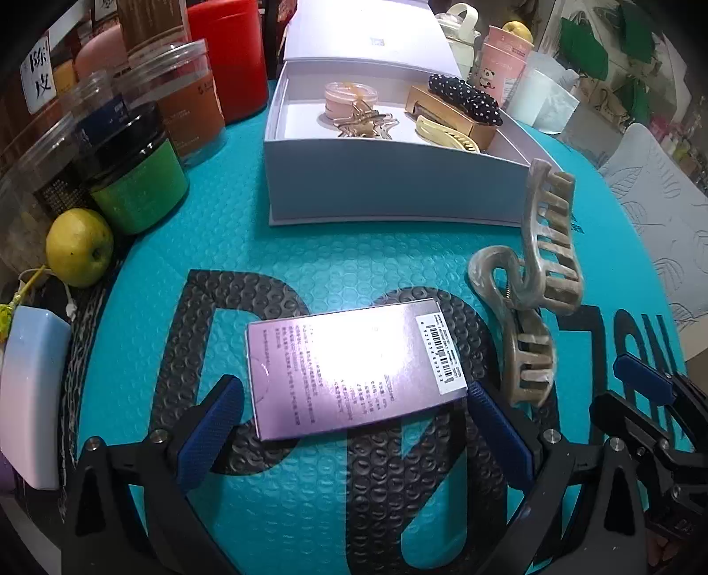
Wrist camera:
Q1. Given 8 centimeters, is the gold star clip @ 367,124 nearer the camera than that?
A1. no

Q2. Given 10 centimeters, is the open lilac gift box @ 390,190 nearer the camera than that?
A2. no

Q3. Given 10 centimeters, is the yellow clip @ 447,135 nearer the camera than that?
A3. no

Q4. Given 9 centimeters, is the pink jar @ 350,95 nearer the camera than that?
A4. no

Q5. Given 8 centimeters, is the flat purple carton @ 354,372 nearer the camera than that?
A5. no

Q6. Given 8 centimeters, is the green-labelled jar @ 142,195 nearer the camera than that?
A6. no

